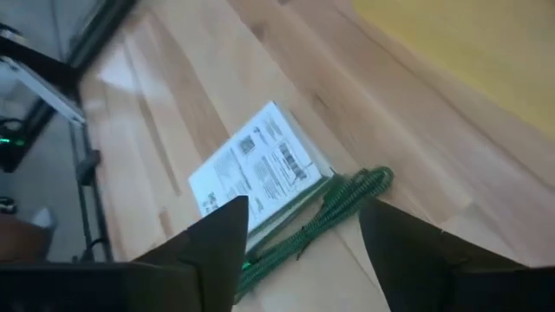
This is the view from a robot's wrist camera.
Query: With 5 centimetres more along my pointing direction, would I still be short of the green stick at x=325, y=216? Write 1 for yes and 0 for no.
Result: 1
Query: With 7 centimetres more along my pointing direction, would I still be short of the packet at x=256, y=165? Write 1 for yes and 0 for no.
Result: 1
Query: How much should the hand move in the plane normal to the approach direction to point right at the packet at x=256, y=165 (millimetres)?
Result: 30 to the left and 33 down
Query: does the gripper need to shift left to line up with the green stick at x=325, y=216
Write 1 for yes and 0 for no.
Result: 0
